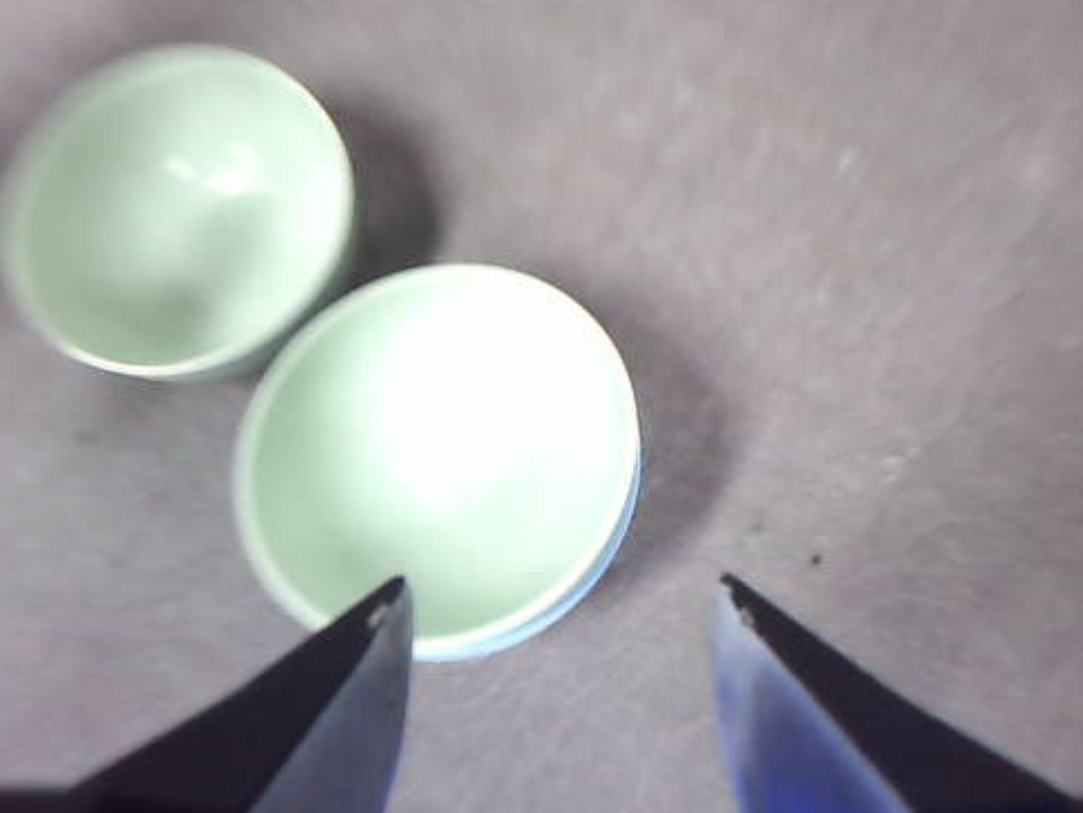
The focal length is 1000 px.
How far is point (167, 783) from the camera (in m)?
0.080
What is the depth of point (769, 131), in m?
0.429
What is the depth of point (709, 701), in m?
0.363
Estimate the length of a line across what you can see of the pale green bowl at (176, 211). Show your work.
Actual size ≈ 13.7 cm
Edge pixels: (50, 341), (303, 88)
Size in pixels = √((303 - 50)² + (341 - 88)²) = 358 px
